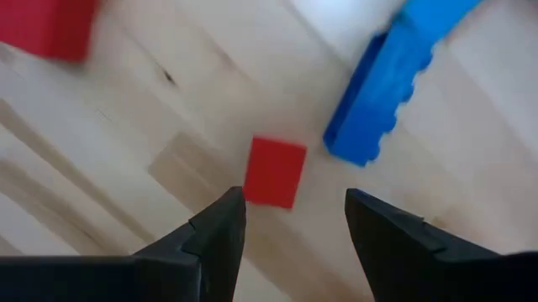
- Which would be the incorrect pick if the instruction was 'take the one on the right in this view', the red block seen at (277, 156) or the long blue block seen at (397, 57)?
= the red block
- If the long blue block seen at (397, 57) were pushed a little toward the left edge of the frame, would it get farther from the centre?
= no
